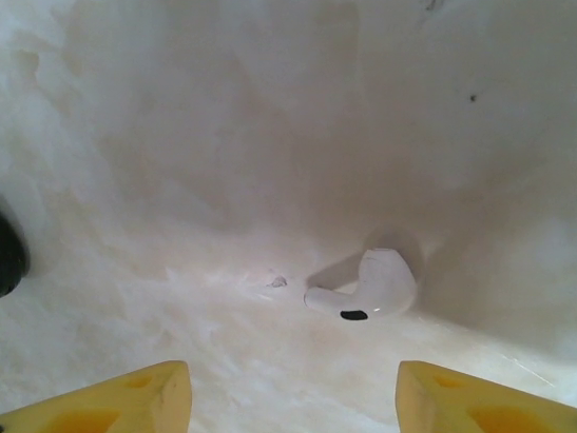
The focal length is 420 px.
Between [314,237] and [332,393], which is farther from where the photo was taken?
[332,393]

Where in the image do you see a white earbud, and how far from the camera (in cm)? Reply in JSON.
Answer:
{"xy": [365, 289], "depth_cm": 10.9}

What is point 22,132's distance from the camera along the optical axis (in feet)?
0.507

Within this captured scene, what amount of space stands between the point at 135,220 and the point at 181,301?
3.3 cm

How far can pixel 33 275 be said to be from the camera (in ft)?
0.640

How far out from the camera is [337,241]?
110 mm

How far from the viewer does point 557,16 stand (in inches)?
2.81

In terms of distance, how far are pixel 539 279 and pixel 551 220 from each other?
14 millimetres

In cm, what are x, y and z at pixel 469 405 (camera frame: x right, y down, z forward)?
(3.1, 3.2, 6.9)

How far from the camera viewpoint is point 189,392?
0.093 metres

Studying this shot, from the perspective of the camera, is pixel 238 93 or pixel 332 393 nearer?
pixel 238 93

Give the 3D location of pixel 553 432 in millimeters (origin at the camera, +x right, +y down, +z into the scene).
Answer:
(40, 33, 61)

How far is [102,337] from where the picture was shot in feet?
0.616

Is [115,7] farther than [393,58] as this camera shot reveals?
Yes

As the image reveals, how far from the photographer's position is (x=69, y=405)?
7.0 cm

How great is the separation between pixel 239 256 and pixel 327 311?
0.032 meters

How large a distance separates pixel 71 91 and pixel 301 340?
0.109 meters

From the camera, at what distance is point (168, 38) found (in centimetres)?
10.9
